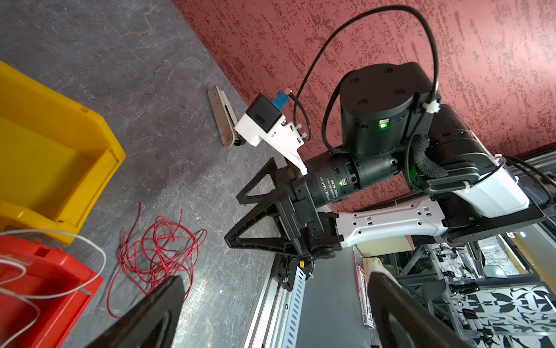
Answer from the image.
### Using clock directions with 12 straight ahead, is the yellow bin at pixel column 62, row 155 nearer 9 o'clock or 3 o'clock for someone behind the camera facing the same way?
9 o'clock

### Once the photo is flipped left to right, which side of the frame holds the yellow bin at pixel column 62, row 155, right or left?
Right

